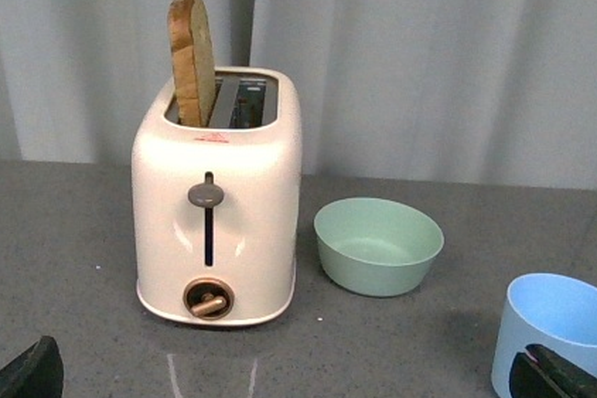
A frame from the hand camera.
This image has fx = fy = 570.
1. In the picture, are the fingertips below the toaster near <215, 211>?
Yes.
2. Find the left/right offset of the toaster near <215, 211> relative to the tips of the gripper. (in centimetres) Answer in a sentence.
To be in line with the toaster near <215, 211>, the fingertips should slide 1.9 cm left.
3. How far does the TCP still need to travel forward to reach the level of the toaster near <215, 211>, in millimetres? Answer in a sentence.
Looking down the gripper's axis, the fingertips are behind the toaster near <215, 211> by 274 mm.
